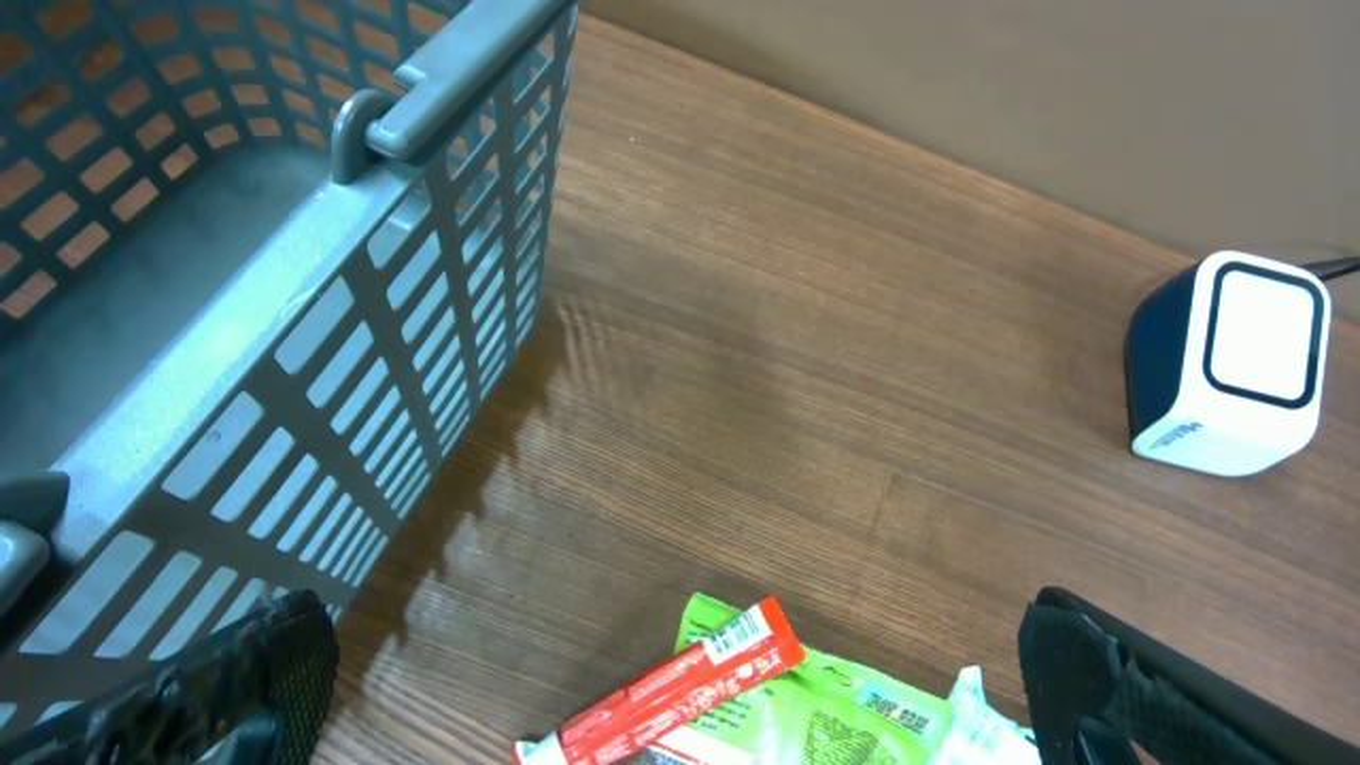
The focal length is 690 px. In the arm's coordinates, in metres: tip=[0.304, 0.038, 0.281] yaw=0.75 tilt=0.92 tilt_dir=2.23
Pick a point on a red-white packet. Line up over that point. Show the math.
Red-white packet: pixel (749, 651)
Going straight down, the gripper lands at: (607, 697)
Gap right in the picture ≈ 0.068 m
Gap up in the picture ≈ 0.022 m
Picture right, in the arm's axes = (cos(yaw), sin(yaw)) = (cos(0.75), sin(0.75)) = (0.732, 0.682)
Picture up, in the arm's axes = (-sin(yaw), cos(yaw)) = (-0.682, 0.732)
Move = gap right · picture right + gap up · picture up = 0.068 · (0.732, 0.682) + 0.022 · (-0.682, 0.732) = (0.035, 0.062) m
New position = tip + move = (0.304, 0.038) + (0.035, 0.062) = (0.339, 0.100) m
Length of the move = √(0.035² + 0.062²) = 0.071 m
Lined up before the move (within 0.02 m)? 0.071 ≥ 0.02, so no
